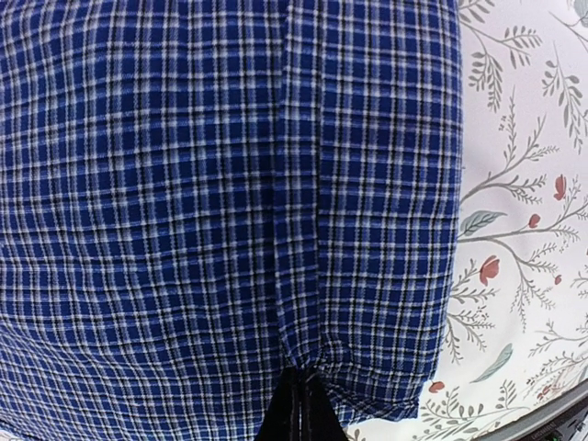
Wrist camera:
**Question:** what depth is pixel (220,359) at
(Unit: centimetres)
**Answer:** Roughly 9.2 cm.

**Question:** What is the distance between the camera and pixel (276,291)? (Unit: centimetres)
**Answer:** Maybe 9.1 cm.

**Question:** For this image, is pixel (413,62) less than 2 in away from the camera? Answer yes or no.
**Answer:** no

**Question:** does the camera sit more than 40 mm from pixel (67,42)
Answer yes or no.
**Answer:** yes

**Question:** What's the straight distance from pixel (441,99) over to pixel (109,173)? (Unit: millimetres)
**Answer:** ~98 mm

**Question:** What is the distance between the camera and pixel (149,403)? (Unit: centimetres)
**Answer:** 9.1 cm or so.

